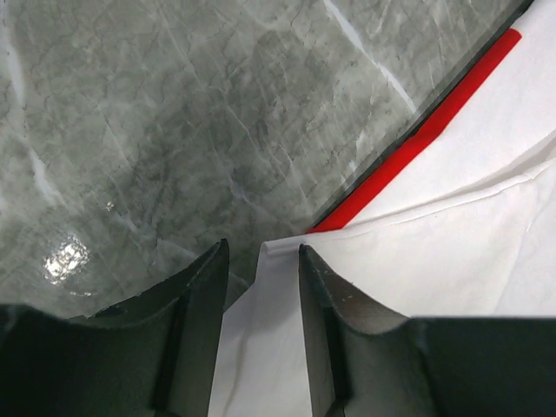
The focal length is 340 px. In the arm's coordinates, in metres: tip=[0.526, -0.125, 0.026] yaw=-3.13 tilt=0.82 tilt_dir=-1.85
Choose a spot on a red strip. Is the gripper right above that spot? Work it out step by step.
Red strip: at (435, 125)
Spot straight below the gripper: (259, 248)
Offset right in the picture ≈ 0.085 m
Offset up in the picture ≈ 0.058 m
Picture right, in the arm's axes = (cos(yaw), sin(yaw)) = (cos(-3.13), sin(-3.13)) = (-1.000, -0.012)
Picture up, in the arm's axes = (-sin(yaw), cos(yaw)) = (0.012, -1.000)
Move = offset right · picture right + offset up · picture up = 0.085 · (-1.000, -0.012) + 0.058 · (0.012, -1.000) = (-0.084, -0.059) m
Target = tip + move = (0.526, -0.125) + (-0.084, -0.059) = (0.442, -0.184) m
Length of the move = √((-0.084)² + (-0.059)²) = 0.103 m
Lined up (within 0.02 m)? 0.103 ≥ 0.02, so no
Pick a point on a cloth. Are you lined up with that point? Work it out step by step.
Cloth: at (454, 239)
Spot straight below the gripper: (259, 248)
Offset right in the picture ≈ 0.104 m
Offset up in the picture ≈ 0.001 m
Picture right, in the arm's axes = (cos(yaw), sin(yaw)) = (cos(-3.13), sin(-3.13)) = (-1.000, -0.012)
Picture up, in the arm's axes = (-sin(yaw), cos(yaw)) = (0.012, -1.000)
Move = offset right · picture right + offset up · picture up = 0.104 · (-1.000, -0.012) + 0.001 · (0.012, -1.000) = (-0.104, -0.002) m
Target = tip + move = (0.526, -0.125) + (-0.104, -0.002) = (0.422, -0.127) m
Length of the move = √((-0.104)² + (-0.002)²) = 0.104 m
Lined up (within 0.02 m)? 0.104 ≥ 0.02, so no
